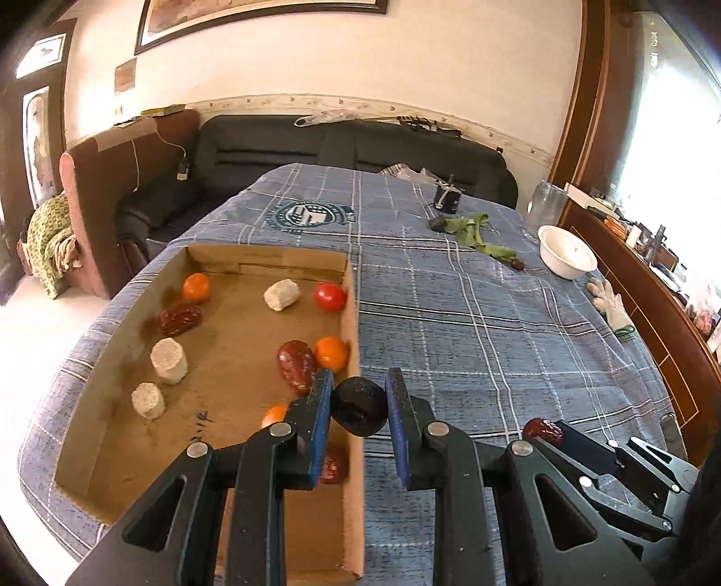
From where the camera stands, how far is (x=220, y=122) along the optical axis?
121.4cm

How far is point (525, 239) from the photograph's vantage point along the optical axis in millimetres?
545

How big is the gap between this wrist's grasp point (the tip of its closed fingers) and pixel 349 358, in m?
0.085

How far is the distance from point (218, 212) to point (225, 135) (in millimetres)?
1247

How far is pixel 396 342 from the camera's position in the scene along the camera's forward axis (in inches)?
10.72

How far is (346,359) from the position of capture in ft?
0.707

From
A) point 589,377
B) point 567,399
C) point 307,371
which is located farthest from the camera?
point 589,377

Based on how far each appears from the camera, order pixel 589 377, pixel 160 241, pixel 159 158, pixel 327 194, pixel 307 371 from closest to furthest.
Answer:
pixel 307 371
pixel 589 377
pixel 327 194
pixel 160 241
pixel 159 158

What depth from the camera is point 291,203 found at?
1.601 ft

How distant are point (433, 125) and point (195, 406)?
1608 millimetres

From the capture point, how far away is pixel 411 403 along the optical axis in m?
0.092

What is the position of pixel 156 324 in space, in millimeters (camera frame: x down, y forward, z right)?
(21, 225, -205)

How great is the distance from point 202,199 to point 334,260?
54.64 inches

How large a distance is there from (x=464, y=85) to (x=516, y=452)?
1740mm

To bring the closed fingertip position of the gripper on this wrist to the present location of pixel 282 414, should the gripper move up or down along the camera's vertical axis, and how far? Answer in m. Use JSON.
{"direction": "down", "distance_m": 0.034}

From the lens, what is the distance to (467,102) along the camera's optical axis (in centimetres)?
118.1

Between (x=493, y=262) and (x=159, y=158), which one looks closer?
(x=493, y=262)

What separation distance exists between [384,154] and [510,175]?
697 millimetres

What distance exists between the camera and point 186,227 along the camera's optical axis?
104.8 centimetres

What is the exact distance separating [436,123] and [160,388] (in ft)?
5.392

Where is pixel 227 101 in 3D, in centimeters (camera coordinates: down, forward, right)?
(-128.4, 126.8, -83.7)

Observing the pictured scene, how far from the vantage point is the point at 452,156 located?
1.216 metres

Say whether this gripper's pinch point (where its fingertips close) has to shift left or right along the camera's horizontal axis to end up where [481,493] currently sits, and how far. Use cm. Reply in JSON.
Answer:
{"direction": "right", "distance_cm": 3.0}

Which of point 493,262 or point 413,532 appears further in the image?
point 493,262

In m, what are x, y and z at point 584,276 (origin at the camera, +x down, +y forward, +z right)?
(-0.061, 0.473, 0.509)

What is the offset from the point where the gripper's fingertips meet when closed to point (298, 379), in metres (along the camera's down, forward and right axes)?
(0.020, 0.063, -0.044)

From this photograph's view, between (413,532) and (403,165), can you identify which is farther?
(403,165)
